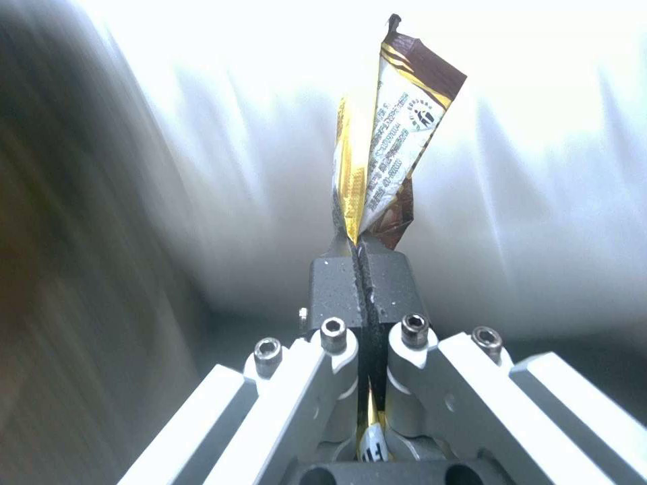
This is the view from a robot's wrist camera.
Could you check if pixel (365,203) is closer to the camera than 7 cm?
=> no
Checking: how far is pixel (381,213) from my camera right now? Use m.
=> approximately 0.13 m
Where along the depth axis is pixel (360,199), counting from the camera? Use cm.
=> approximately 12 cm
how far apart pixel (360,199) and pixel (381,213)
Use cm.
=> approximately 1 cm
